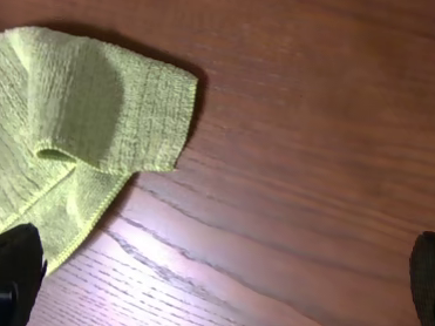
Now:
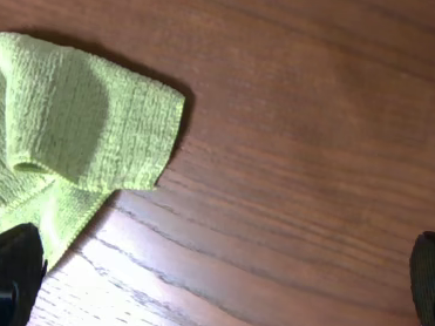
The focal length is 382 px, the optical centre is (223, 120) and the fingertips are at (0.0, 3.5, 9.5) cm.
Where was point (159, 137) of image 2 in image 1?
[174, 119]
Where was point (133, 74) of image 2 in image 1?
[146, 59]
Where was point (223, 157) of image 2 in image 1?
[239, 134]
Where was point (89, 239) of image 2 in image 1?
[115, 218]
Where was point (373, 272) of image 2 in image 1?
[397, 245]
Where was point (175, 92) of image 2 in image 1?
[187, 73]
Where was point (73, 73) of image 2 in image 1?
[89, 62]
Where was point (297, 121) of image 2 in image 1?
[312, 93]
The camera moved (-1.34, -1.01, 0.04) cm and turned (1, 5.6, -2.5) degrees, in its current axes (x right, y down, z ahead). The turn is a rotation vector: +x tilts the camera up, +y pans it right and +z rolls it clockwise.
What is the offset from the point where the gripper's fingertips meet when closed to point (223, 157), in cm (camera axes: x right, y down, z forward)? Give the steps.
Same point in image 1: (239, 134)
Lens distortion: small
Without the rotation = (239, 134) rotated by (-1, -5.6, 2.5) degrees = (201, 141)
Parallax in x = 201 - 223 = -22 px
Pixels from centre = 201 - 223 = -22 px
Depth = (focal length × move right - pixels from centre × move ahead) / parallax = (382 × (-1.34) - (-22) × 0.04) / (-22) = (-511.88 - (-0.88)) / (-22) = -511 / (-22) = 23.2 cm
Right of the camera = (x - centre x) × depth / focal length = (223 - 223) × 23.2 / 382 = 0.0 cm
Down from the camera = (y - centre y) × depth / focal length = (157 - 120) × 23.2 / 382 = 2.2 cm
Offset = (right, down, depth) - fingertips = (0.0, 2.2, 23.2) - (0.0, 3.5, 9.5) = (0.0, -1.3, 13.7) cm
Would closing now pinch that exact spot? no
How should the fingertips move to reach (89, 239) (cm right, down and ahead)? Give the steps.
Same point in image 1: (115, 218)
Lens distortion: small
Without the rotation = (115, 218) rotated by (-1, -5.6, 2.5) degrees = (68, 223)
Parallax in x = 68 - 89 = -21 px
Pixels from centre = 68 - 223 = -155 px
Depth = (focal length × move right - pixels from centre × move ahead) / parallax = (382 × (-1.34) - (-155) × 0.04) / (-21) = (-511.88 - (-6.2)) / (-21) = -505.68 / (-21) = 24.1 cm
Right of the camera = (x - centre x) × depth / focal length = (89 - 223) × 24.1 / 382 = -8.5 cm
Down from the camera = (y - centre y) × depth / focal length = (239 - 120) × 24.1 / 382 = 7.5 cm
Offset = (right, down, depth) - fingertips = (-8.5, 7.5, 24.1) - (0.0, 3.5, 9.5) = (-8.5, 4.0, 14.6) cm
Would closing now pinch that exact spot? no
